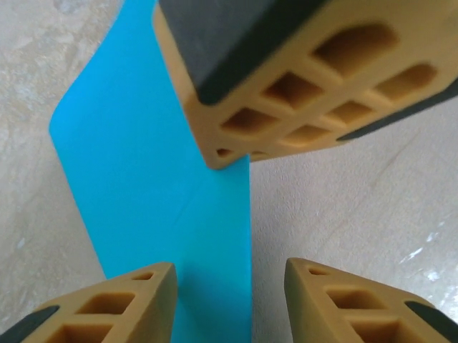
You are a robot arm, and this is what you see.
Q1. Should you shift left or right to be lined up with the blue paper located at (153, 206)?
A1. Should be left.

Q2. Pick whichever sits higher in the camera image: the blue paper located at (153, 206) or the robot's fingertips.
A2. In the camera image, the blue paper located at (153, 206) appears higher than the robot's fingertips.

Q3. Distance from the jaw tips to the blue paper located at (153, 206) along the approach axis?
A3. 3.6 centimetres or so.

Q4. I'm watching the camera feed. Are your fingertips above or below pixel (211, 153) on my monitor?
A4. In the frame, the fingertips are below pixel (211, 153).

